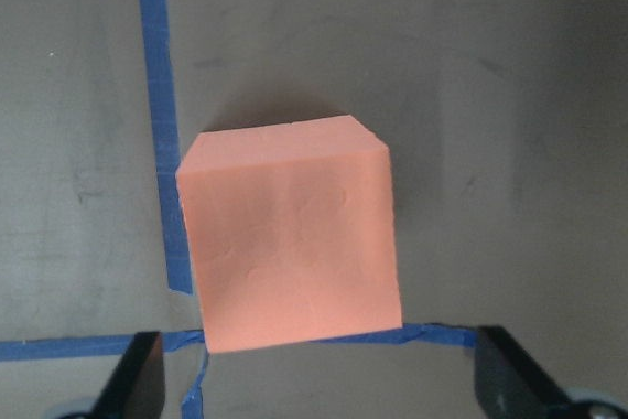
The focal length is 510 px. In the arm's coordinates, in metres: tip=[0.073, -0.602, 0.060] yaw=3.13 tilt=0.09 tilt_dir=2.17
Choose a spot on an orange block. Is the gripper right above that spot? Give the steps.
Orange block: pixel (289, 203)
Going straight down, the gripper lands at: (315, 340)
Error right in the picture: about -0.008 m
Error up in the picture: about 0.046 m
Picture right, in the arm's axes = (cos(yaw), sin(yaw)) = (cos(3.13), sin(3.13)) = (-1.000, 0.012)
Picture up, in the arm's axes = (-sin(yaw), cos(yaw)) = (-0.012, -1.000)
Move = error right * picture right + error up * picture up = -0.008 * (-1.000, 0.012) + 0.046 * (-0.012, -1.000) = (0.007, -0.046) m
Target = tip + move = (0.073, -0.602) + (0.007, -0.046) = (0.080, -0.648) m
Length of the move = sqrt(0.007^2 + (-0.046)^2) = 0.047 m
Lined up (within 0.02 m)? 0.047 >= 0.02, so no
